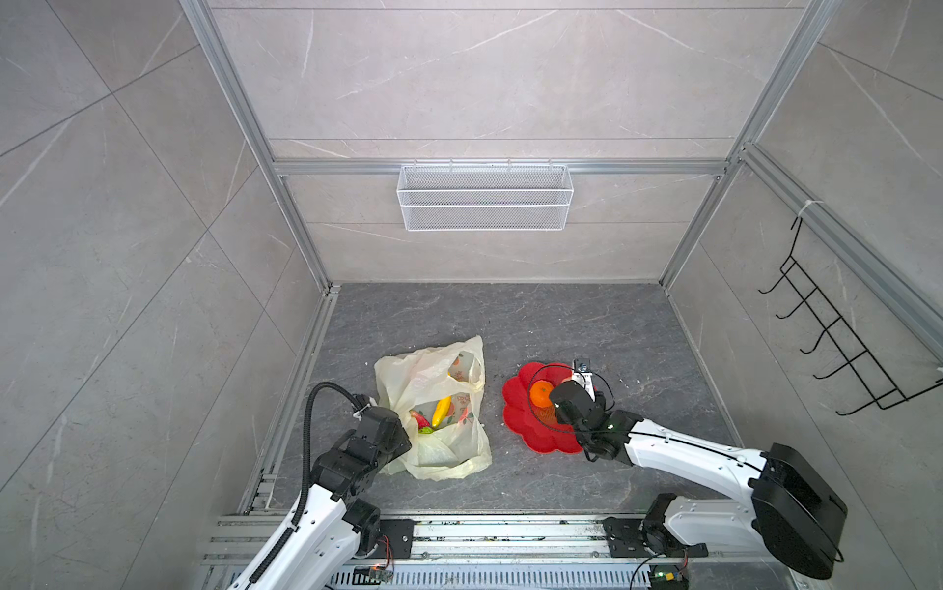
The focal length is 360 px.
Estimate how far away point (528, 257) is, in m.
1.19
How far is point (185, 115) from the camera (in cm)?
68.6
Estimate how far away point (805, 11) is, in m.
0.70
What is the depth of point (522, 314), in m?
1.15
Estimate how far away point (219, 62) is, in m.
0.74
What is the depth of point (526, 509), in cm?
79.8
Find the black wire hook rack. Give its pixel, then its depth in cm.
(887, 395), 58.9 cm
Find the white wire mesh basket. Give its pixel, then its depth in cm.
(428, 202), 95.2 cm
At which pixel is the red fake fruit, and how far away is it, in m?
(422, 422), 0.892 m
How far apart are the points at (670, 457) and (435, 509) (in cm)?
51.7
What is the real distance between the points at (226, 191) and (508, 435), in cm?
86.5
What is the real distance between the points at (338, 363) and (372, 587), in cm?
54.8
